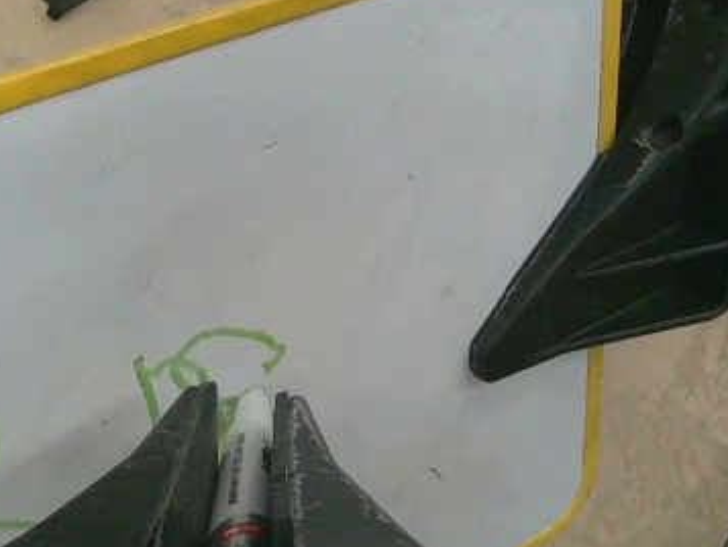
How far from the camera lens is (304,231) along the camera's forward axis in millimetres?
179

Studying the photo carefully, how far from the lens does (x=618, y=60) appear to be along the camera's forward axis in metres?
0.222

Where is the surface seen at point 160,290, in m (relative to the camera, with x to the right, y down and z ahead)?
(-0.043, 0.004, 0.164)

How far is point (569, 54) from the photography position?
20.3 centimetres

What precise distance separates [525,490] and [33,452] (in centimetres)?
16.3

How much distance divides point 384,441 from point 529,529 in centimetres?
8.5

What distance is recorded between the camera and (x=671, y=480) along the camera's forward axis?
1.705ft

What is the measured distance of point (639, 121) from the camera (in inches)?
8.57

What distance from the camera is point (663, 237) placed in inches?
9.22

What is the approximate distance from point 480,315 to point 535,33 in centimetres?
7.5

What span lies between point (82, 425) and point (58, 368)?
15 millimetres

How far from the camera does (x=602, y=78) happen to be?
0.698ft

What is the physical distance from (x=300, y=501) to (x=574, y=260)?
0.144m

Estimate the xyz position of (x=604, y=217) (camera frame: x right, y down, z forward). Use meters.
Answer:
(0.063, -0.015, 0.217)

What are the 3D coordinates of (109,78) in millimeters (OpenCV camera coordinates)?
(-47, -36, 143)

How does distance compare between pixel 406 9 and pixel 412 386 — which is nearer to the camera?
pixel 406 9

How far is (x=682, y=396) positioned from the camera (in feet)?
1.814

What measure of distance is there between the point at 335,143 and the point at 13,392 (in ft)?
0.280

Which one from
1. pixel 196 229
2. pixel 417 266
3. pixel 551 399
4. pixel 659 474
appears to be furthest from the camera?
pixel 659 474

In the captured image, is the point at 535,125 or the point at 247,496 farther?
the point at 535,125

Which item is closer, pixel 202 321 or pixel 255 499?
pixel 255 499

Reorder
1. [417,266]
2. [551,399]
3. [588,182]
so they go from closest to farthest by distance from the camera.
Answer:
[417,266] → [588,182] → [551,399]

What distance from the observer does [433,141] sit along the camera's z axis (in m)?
0.190
